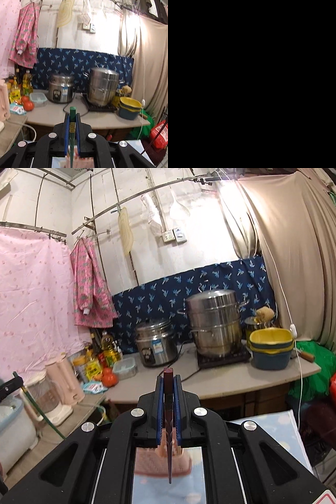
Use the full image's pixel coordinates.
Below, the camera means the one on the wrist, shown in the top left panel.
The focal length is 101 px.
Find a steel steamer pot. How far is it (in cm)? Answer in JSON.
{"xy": [102, 88], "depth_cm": 79.7}
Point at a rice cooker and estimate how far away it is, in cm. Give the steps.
Location: (61, 90)
Edge pixels: (59, 103), (63, 75)
Size in the image = sqrt((63 - 59)**2 + (103 - 75)**2) = 28 px
Physical size ~ 25.9 cm
Distance from the camera = focal length * physical size / size in the image = 101 * 25.9 / 28 = 93.4 cm
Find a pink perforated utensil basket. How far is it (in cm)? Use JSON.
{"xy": [80, 166], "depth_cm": 29.4}
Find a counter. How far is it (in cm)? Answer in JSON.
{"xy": [98, 119], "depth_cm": 74.8}
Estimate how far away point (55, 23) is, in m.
1.03
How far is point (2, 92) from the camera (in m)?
0.46
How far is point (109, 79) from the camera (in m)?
0.77
